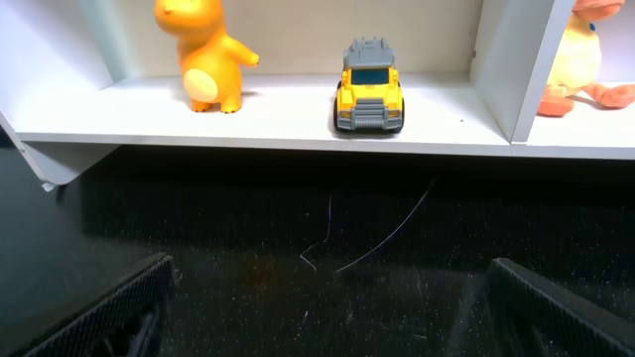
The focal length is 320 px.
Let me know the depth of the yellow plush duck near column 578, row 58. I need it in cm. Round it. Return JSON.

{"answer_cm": 30}

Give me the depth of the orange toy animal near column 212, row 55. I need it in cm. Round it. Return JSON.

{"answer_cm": 33}

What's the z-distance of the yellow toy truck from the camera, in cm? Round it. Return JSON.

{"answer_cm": 27}

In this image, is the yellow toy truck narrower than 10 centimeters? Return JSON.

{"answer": true}

